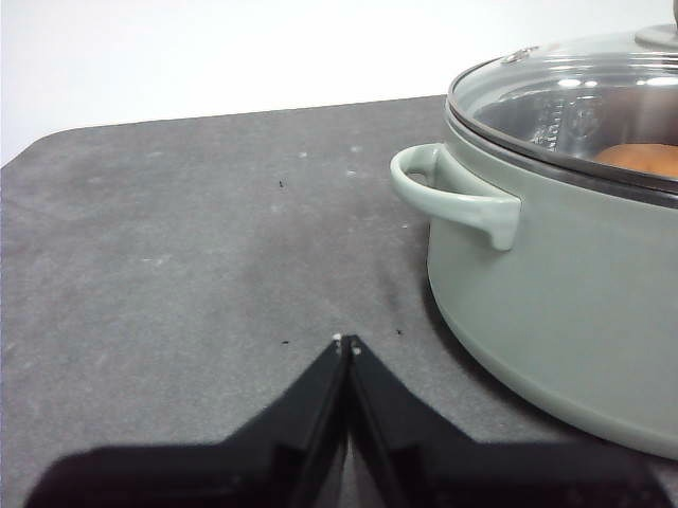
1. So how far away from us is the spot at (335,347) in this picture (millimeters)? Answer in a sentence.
The spot at (335,347) is at a depth of 121 millimeters.
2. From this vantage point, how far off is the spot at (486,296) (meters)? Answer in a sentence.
The spot at (486,296) is at a depth of 0.228 meters.
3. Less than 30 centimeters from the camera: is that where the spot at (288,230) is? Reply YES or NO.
NO
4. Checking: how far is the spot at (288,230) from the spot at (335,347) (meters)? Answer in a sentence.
From the spot at (288,230) to the spot at (335,347) it is 0.313 meters.
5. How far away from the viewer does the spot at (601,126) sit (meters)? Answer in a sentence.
Seen from the camera, the spot at (601,126) lies at a depth of 0.310 meters.
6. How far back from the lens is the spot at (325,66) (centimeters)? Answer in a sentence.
From the lens, the spot at (325,66) is about 71.5 centimeters away.
